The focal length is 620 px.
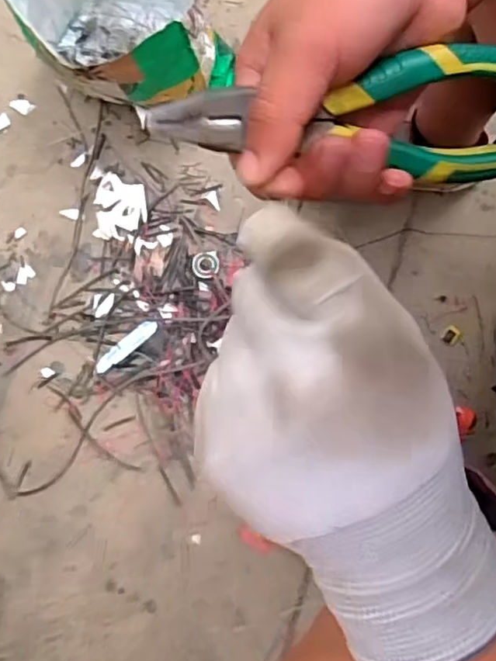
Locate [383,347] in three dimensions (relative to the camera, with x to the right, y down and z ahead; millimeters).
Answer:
(40, 3, 186)

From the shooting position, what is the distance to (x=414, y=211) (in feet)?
2.621

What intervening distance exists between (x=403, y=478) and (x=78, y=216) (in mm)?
715

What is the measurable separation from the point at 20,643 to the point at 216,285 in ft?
1.511

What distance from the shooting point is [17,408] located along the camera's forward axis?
2.683 feet

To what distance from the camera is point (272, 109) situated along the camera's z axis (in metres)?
0.221

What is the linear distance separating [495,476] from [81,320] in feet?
1.768

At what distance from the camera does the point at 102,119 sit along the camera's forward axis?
83.5cm

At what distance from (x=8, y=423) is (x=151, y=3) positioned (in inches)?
23.21

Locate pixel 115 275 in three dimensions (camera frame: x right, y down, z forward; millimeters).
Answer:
(-173, -82, 821)

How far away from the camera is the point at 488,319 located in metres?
0.769

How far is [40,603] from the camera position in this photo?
805 mm

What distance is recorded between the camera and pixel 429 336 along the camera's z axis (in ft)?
2.546

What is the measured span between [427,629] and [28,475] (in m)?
0.681

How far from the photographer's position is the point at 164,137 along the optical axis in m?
0.822

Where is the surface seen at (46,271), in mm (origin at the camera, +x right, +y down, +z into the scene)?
(-267, -87, 830)

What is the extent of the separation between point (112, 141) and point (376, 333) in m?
0.737

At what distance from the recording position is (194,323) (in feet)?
2.630
